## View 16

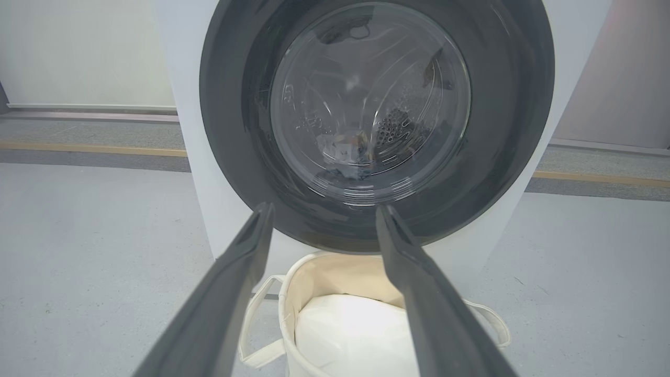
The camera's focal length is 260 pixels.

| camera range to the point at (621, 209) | 1041 mm |
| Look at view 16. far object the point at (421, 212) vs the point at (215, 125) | the point at (421, 212) |
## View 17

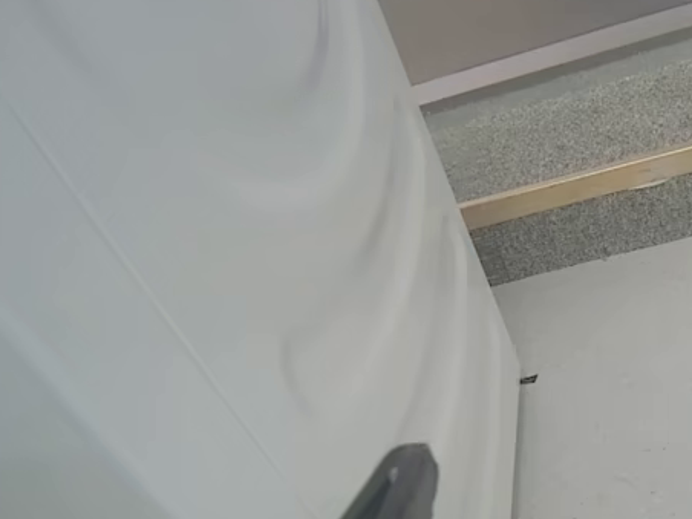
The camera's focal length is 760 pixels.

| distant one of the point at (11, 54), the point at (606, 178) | the point at (606, 178) |
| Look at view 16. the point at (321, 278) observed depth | 527 mm |
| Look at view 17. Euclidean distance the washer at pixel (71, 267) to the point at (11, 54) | 62 mm |
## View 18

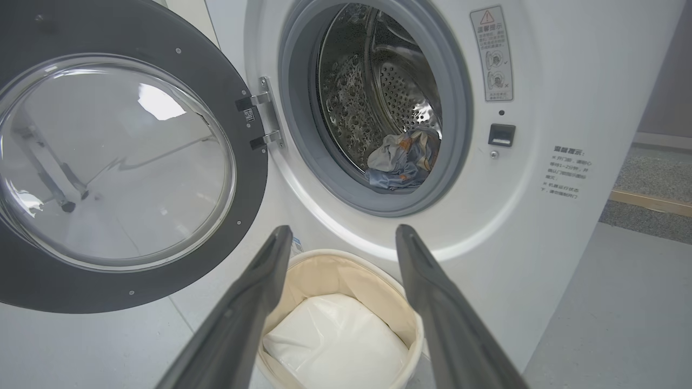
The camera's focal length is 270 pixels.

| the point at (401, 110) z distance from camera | 670 mm |
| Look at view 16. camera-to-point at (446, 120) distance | 383 mm |
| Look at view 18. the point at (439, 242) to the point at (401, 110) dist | 401 mm |
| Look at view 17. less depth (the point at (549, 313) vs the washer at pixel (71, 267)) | the washer at pixel (71, 267) |
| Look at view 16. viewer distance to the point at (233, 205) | 456 mm |
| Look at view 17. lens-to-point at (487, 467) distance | 550 mm |
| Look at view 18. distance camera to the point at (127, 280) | 415 mm |
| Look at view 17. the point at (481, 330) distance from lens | 629 mm |
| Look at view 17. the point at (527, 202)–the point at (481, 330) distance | 268 mm |
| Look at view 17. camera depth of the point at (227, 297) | 318 mm |
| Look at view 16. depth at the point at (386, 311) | 512 mm |
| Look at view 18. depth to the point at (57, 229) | 344 mm |
